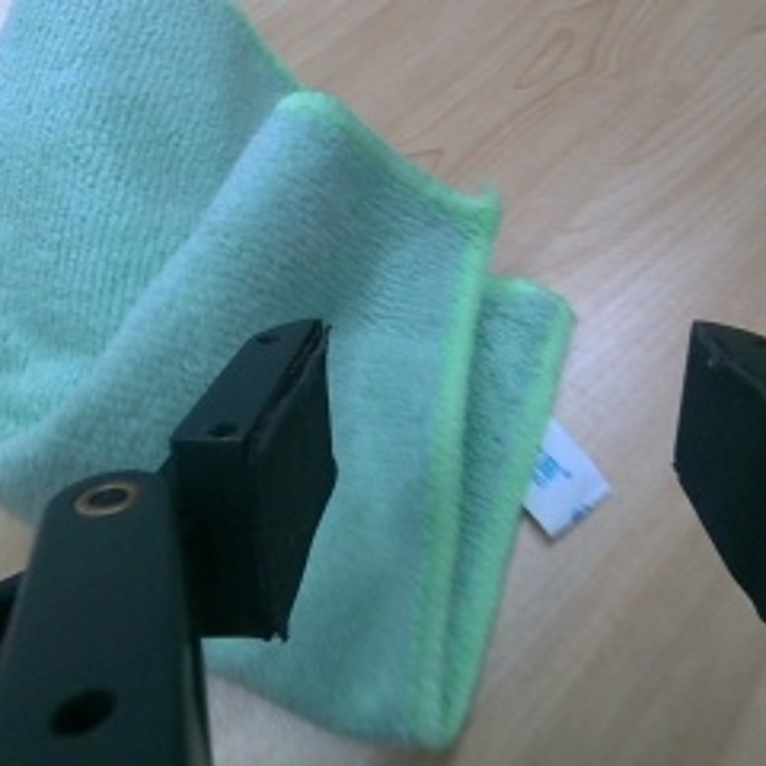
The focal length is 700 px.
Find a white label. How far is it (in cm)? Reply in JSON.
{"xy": [569, 486], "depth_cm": 16.9}
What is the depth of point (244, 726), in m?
0.148
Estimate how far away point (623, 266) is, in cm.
20.1
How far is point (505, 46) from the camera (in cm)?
24.3
